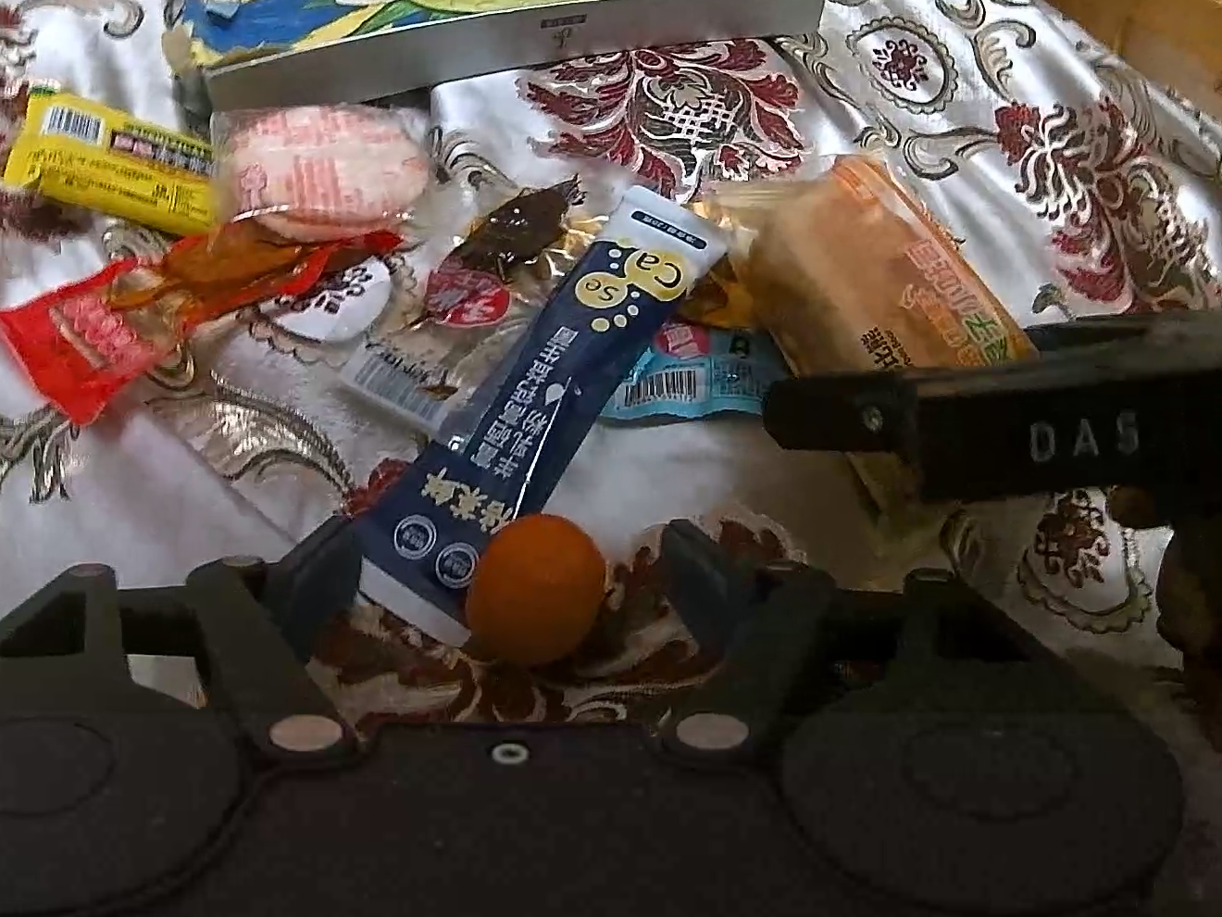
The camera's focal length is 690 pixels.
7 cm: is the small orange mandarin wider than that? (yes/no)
No
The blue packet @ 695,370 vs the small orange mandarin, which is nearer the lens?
The small orange mandarin
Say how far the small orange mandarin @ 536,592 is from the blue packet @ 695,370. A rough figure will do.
11 cm
